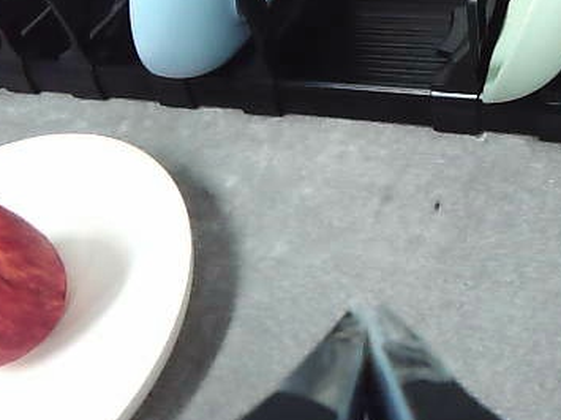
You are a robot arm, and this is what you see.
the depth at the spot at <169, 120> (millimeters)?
The spot at <169, 120> sits about 415 millimeters away.
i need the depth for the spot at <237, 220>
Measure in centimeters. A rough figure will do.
Depth: 35 centimeters.
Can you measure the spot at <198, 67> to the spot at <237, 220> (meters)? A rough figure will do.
Close to 0.08 meters.
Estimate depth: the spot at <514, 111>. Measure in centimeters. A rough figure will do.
It's 32 centimeters away.
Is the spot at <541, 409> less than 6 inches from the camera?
Nope
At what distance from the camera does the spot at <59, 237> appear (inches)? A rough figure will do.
The camera is 15 inches from the spot at <59, 237>.
